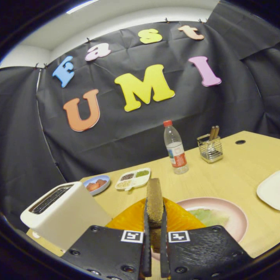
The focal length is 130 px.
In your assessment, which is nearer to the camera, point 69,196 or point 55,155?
point 69,196

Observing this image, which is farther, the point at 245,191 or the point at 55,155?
the point at 55,155

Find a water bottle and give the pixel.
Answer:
(175, 148)

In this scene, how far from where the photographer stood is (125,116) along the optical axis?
33.06 inches

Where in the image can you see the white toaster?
(63,211)

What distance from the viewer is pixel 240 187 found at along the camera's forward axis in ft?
0.755

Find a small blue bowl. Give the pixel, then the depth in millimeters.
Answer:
(97, 184), 560 millimeters

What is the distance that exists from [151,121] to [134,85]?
1.050 feet

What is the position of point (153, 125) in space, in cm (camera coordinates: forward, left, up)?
(82.5, -8.7, 11.4)

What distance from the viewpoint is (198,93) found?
742 mm

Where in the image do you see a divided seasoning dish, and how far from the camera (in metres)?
(133, 178), 0.540 metres

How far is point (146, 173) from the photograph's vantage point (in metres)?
0.549

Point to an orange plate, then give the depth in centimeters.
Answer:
[129,220], 8.6 centimeters

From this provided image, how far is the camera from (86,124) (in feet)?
2.803

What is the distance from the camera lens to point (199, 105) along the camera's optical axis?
2.489ft

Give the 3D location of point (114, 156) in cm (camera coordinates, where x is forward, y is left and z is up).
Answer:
(87.3, 18.3, -13.2)

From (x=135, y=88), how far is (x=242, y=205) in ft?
2.956

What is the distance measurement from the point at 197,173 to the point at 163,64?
0.841 m

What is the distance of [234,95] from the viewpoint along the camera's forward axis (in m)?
0.679

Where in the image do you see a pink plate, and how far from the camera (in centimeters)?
(238, 218), 12.9 centimeters

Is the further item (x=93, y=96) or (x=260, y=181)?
(x=93, y=96)

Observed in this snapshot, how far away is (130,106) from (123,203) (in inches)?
26.75

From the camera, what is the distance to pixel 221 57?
611mm
